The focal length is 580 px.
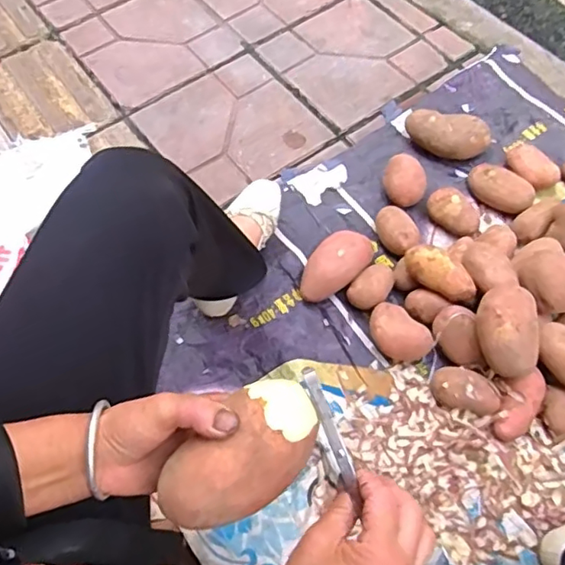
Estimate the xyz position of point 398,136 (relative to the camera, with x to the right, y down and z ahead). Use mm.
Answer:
(217, -273, 1085)

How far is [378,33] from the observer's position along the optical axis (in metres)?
1.218

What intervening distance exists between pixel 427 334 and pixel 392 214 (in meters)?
0.221

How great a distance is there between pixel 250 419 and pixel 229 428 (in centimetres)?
1.6

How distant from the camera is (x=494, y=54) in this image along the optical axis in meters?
1.162

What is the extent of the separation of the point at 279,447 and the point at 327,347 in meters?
0.519

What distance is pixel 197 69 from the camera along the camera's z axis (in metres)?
1.188

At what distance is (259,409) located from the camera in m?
0.390

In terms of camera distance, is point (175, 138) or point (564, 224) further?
point (175, 138)

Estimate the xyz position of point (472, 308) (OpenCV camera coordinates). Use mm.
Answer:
(280, 38, 855)

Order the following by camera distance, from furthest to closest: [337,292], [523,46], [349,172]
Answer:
1. [523,46]
2. [349,172]
3. [337,292]

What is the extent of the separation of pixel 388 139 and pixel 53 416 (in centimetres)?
84.6

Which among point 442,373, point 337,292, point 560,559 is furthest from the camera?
point 337,292

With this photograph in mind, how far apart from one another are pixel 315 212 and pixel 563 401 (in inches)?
19.17

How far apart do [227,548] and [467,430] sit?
365 mm

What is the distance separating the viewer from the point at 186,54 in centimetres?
120.9

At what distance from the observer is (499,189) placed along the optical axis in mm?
977

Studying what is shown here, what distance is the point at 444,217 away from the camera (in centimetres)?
96.3

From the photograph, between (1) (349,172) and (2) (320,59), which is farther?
(2) (320,59)

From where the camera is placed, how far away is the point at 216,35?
1.229 metres

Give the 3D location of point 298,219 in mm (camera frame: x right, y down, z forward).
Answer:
(29, -110, 1012)

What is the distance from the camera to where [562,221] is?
0.917 metres

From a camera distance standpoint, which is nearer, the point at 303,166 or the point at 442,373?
the point at 442,373
